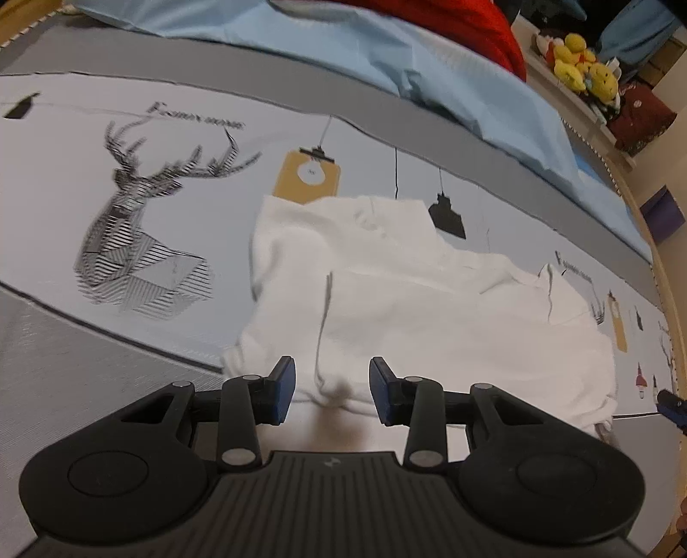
Operator: Give me the depth of the white garment at 430,309. (Unit: cm) Just the number.
Robot: 28.9
Operator: Give me the depth of the spot at pixel 432,92. (Unit: cm) Just the number.
Robot: 45.5
Operator: Give me the depth of the spot at pixel 350,519. (Unit: cm) Just the number.
Robot: 4.4
Operator: Give me the depth of the spot at pixel 379,290. (Unit: cm) Just the number.
Robot: 28.0
